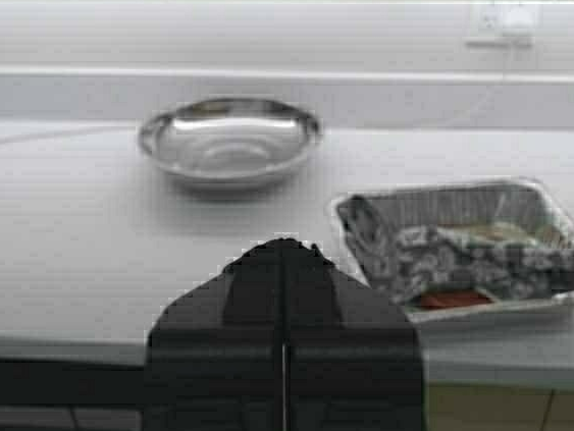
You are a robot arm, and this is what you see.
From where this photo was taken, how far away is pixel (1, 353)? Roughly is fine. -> 74 cm
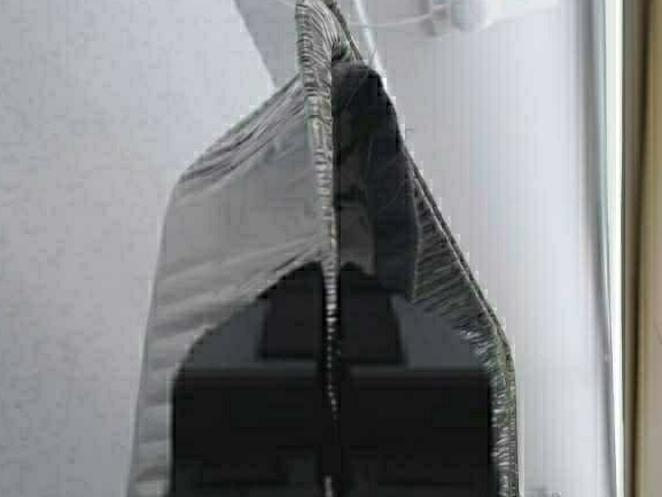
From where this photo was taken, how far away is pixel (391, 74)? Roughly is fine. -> 65 cm
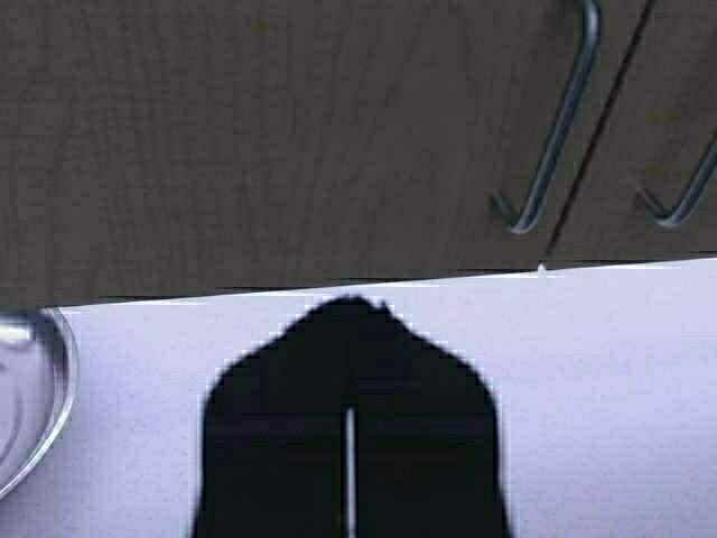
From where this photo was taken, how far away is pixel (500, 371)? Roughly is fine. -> 72 cm
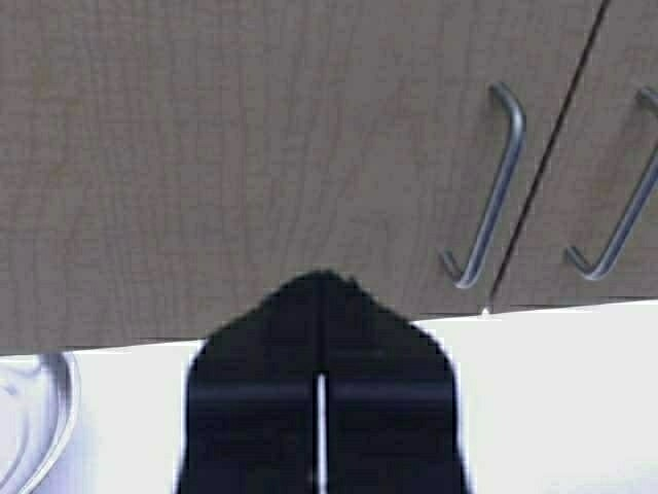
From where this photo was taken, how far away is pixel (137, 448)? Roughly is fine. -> 63 cm
